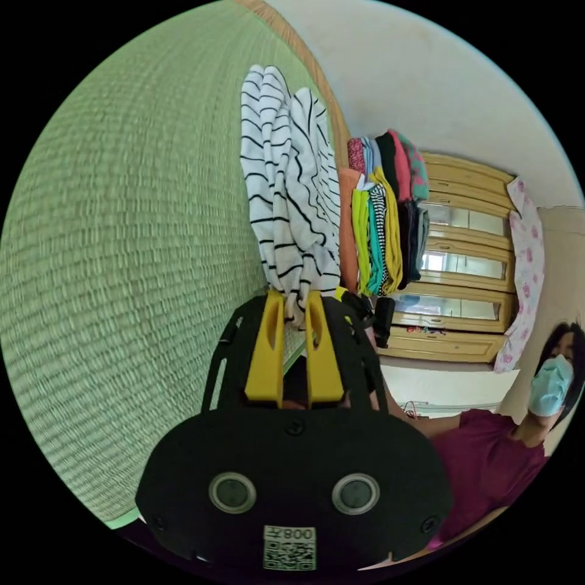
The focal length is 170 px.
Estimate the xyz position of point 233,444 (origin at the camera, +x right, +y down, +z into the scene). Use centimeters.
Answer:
(-2.0, 4.7, 4.1)

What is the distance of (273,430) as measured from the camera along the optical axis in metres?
0.046

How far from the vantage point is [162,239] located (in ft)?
0.217

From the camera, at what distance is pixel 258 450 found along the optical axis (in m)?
0.040

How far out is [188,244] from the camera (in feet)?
0.254

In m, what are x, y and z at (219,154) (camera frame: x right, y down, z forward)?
(-0.049, -0.091, 0.080)

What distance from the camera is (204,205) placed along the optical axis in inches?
3.20

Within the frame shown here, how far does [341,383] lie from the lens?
6.6 cm

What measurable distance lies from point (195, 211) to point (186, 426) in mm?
100

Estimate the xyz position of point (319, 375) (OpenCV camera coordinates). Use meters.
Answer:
(0.010, 0.033, 0.069)

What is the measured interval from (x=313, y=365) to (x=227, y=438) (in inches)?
1.81

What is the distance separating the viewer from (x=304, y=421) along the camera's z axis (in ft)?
0.159

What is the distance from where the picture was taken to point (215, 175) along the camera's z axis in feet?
0.270

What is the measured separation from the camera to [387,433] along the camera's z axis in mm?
42
